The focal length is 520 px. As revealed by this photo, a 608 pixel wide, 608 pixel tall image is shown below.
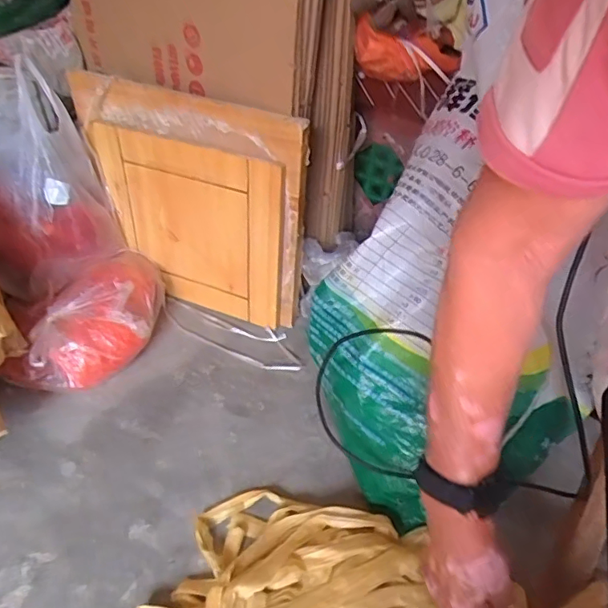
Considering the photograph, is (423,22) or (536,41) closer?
(536,41)

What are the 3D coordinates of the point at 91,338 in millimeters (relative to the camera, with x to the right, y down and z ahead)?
(-308, 49, 748)

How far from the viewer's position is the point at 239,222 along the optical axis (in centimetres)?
79.0

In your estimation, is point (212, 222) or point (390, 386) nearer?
point (390, 386)

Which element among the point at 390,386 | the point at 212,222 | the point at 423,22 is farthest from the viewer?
the point at 212,222

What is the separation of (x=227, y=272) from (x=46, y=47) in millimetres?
440

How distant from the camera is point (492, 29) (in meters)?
0.553

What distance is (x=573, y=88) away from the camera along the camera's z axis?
0.703ft

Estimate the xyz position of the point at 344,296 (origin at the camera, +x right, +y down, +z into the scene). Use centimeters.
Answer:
(5.3, -1.0, 68.0)

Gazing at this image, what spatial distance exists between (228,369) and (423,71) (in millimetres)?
530

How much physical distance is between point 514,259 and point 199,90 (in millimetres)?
573

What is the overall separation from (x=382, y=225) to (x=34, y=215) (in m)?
0.521

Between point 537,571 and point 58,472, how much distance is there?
61.3cm

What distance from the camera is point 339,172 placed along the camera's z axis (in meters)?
0.849

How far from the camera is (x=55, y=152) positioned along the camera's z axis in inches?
29.40

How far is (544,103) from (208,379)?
2.194 ft

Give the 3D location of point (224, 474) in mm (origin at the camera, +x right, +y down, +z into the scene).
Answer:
(-106, 228, 694)

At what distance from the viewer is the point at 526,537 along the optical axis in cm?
62.6

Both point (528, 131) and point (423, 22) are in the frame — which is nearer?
point (528, 131)

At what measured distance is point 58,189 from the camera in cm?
76.6

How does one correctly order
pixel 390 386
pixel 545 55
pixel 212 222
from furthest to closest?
pixel 212 222 > pixel 390 386 > pixel 545 55

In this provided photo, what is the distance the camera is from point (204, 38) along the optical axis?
1079 millimetres

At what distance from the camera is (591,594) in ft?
1.610
